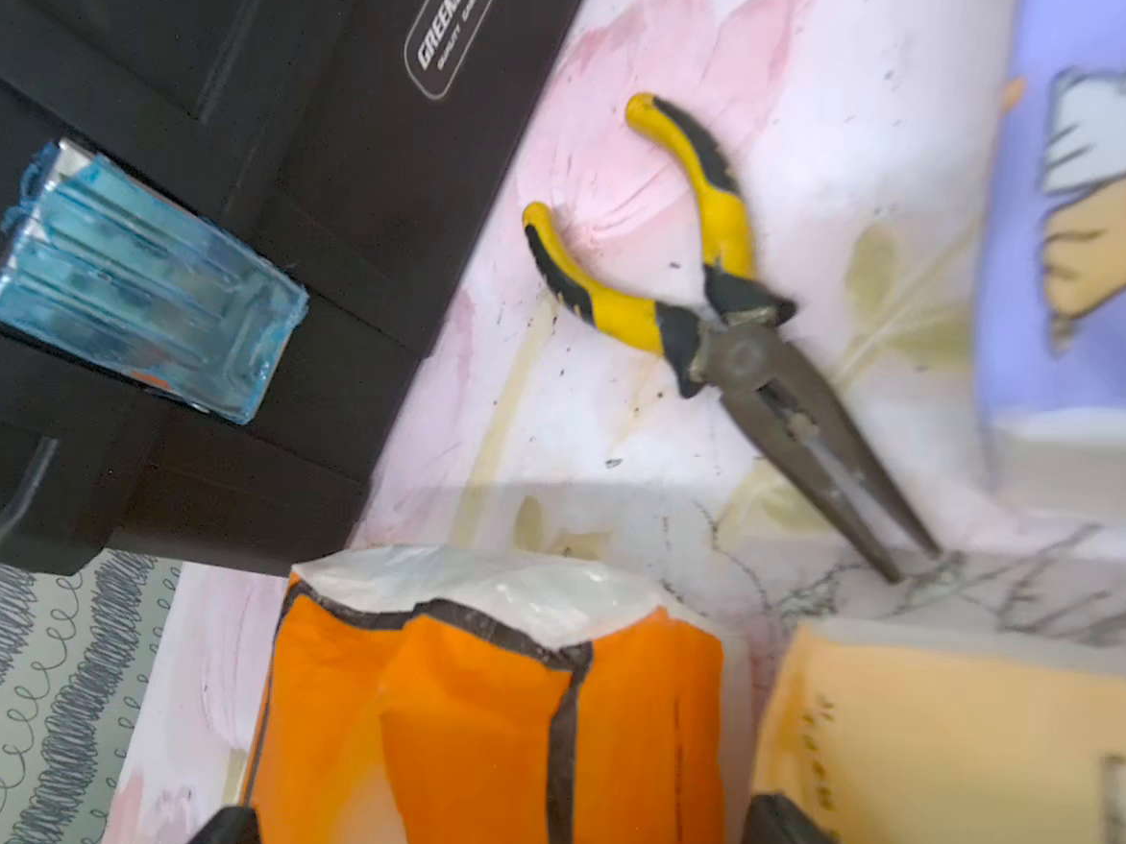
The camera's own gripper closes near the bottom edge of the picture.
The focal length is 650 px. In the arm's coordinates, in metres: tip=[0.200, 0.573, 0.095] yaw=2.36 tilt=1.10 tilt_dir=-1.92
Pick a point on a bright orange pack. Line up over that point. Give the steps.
Bright orange pack: pixel (481, 802)
Going straight down, the gripper lands at: (520, 835)
Offset right in the picture ≈ -0.006 m
Offset up in the picture ≈ 0.005 m
Picture right, in the arm's axes = (cos(yaw), sin(yaw)) = (cos(2.36), sin(2.36)) = (-0.710, 0.704)
Picture up, in the arm's axes = (-sin(yaw), cos(yaw)) = (-0.704, -0.710)
Move = offset right × picture right + offset up × picture up = -0.006 × (-0.710, 0.704) + 0.005 × (-0.704, -0.710) = (0.001, -0.008) m
Target = tip + move = (0.200, 0.573) + (0.001, -0.008) = (0.201, 0.565) m
Length of the move = √(0.001² + (-0.008)²) = 0.008 m
Lined up before moving (within 0.02 m)? 0.008 < 0.02, so yes
